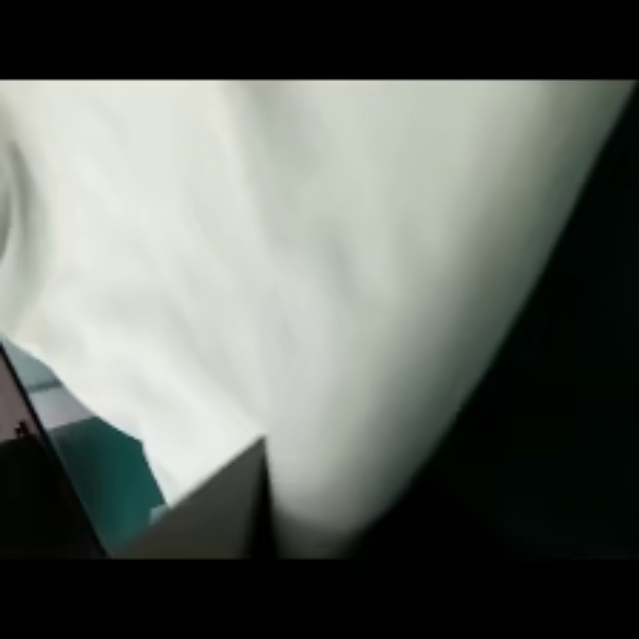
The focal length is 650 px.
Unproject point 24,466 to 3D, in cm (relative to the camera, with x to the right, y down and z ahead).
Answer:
(-19.5, 8.6, 50.4)

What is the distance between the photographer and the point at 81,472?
478 mm

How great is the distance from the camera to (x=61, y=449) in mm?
499

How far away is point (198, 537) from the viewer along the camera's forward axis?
0.11 metres

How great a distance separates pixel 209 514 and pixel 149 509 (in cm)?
29.3

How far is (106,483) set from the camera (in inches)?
17.49

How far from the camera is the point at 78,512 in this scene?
1.624ft

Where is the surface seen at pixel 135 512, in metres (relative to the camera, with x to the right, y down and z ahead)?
(-0.090, 0.100, 0.414)

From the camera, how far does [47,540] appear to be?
0.48m

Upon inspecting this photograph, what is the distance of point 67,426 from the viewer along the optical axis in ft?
1.58

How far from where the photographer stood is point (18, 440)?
0.53 m

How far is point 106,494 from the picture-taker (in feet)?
1.47

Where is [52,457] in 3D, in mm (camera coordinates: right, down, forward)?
(-174, 80, 508)
